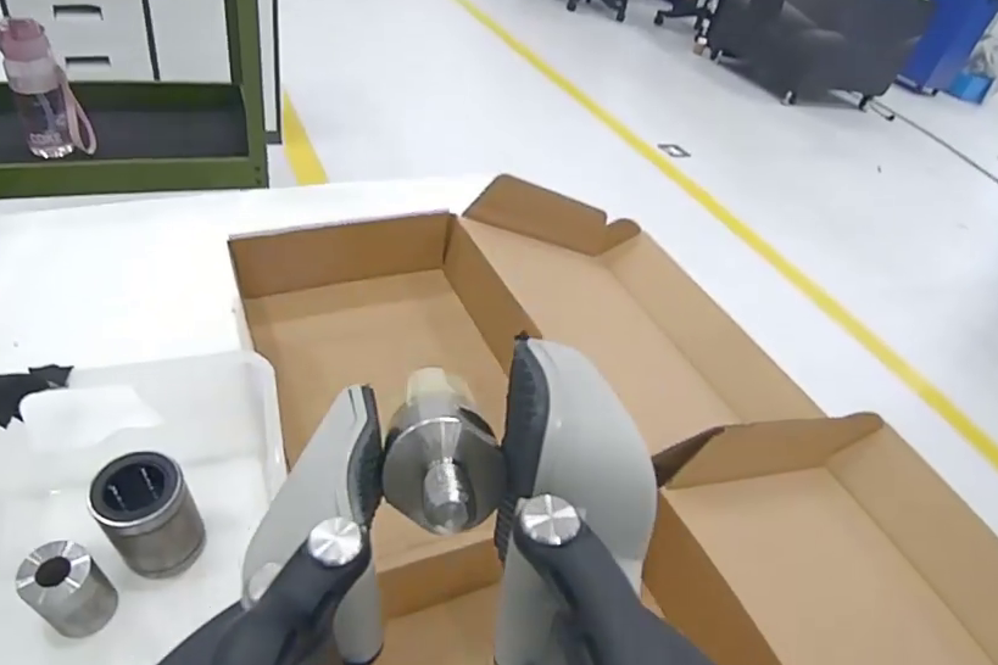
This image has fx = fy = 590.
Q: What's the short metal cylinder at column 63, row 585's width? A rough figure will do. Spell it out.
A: Four centimetres.
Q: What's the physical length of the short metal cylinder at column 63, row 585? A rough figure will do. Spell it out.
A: Six centimetres.
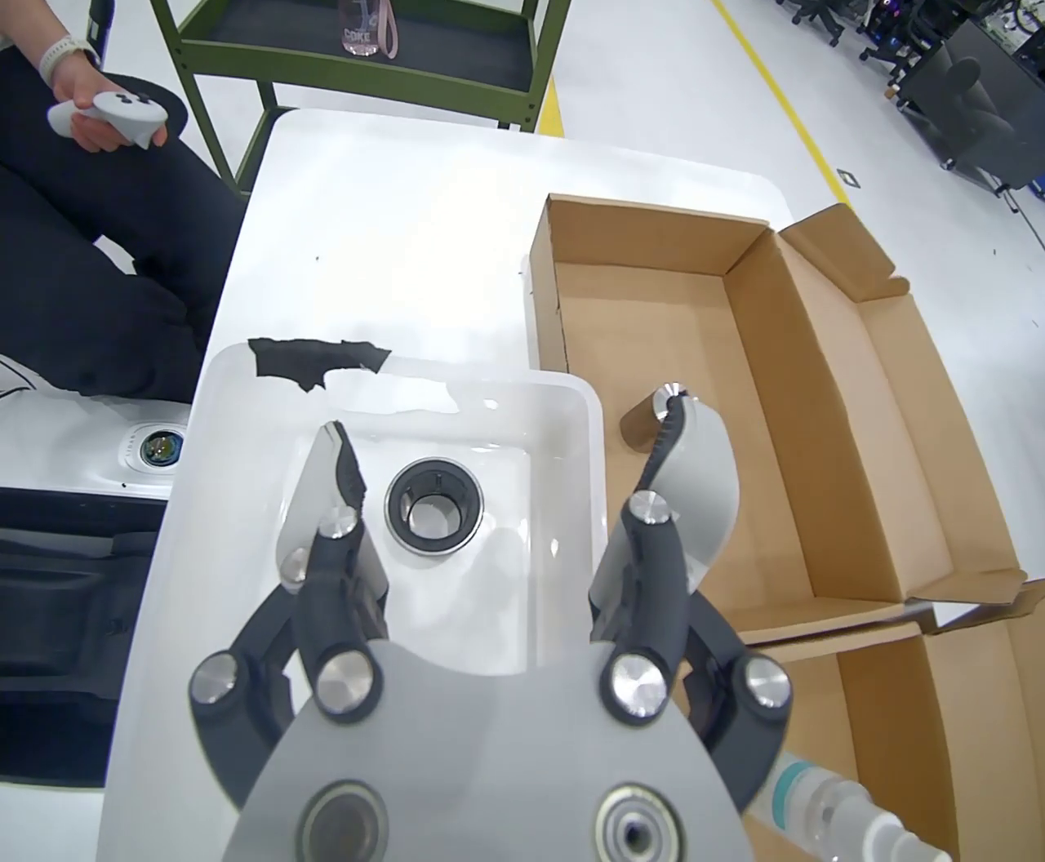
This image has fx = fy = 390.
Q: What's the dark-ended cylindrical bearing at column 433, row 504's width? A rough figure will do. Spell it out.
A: Five centimetres.
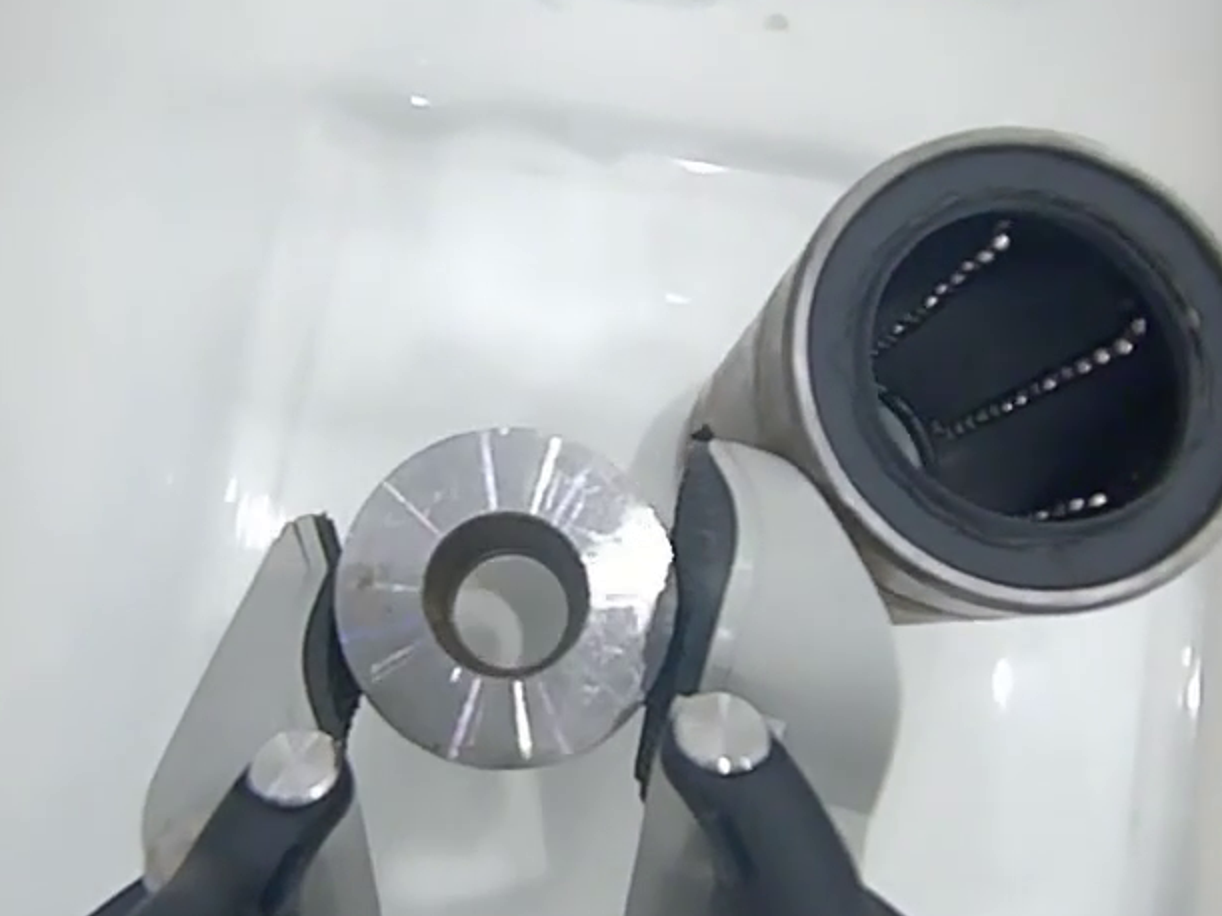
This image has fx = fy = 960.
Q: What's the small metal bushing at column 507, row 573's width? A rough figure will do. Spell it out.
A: Four centimetres.
